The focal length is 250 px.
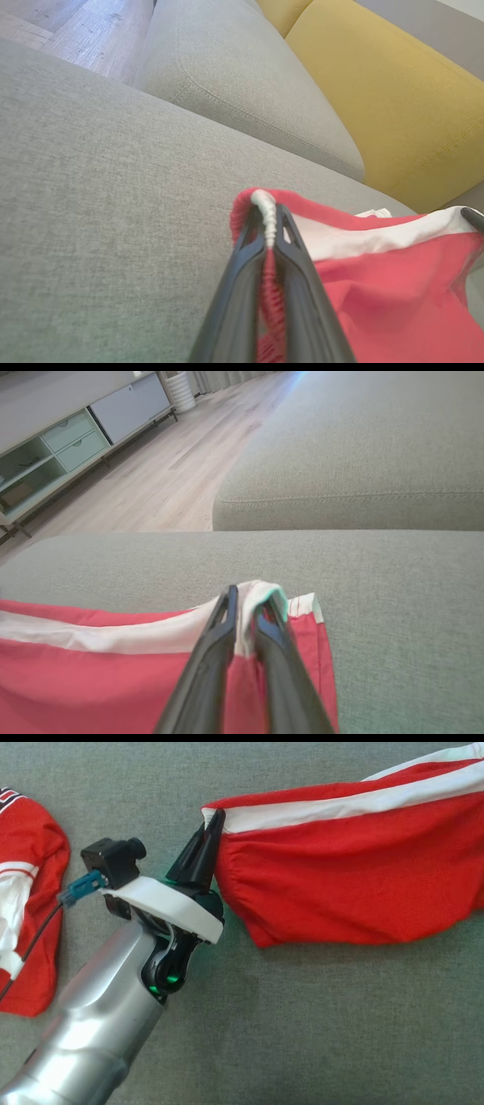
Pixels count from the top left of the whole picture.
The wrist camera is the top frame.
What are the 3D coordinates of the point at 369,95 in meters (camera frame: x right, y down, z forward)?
(0.415, -0.281, 0.770)

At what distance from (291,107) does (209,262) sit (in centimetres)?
45.2

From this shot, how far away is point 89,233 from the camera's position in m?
0.119

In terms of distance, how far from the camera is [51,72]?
0.195m

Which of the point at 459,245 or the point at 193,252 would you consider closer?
the point at 193,252

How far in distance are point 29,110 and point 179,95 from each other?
27.7cm

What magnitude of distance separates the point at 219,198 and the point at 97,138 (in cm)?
8.6

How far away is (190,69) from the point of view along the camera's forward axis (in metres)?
0.423

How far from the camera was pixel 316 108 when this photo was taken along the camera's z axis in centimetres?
61.2

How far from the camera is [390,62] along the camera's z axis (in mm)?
745

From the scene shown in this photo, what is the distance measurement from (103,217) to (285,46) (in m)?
1.115

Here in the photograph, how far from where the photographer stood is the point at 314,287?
0.062 metres

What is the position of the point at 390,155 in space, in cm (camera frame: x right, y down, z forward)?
(41.6, -7.4, 65.5)

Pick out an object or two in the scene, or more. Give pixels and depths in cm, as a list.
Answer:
- grey back cushion (247, 90): 45.9 cm
- yellow cushion (399, 101): 67.6 cm

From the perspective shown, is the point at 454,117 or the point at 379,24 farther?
the point at 379,24

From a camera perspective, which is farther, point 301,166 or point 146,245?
point 301,166

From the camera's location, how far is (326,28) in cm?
108.6

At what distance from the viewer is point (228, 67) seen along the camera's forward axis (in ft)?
1.524
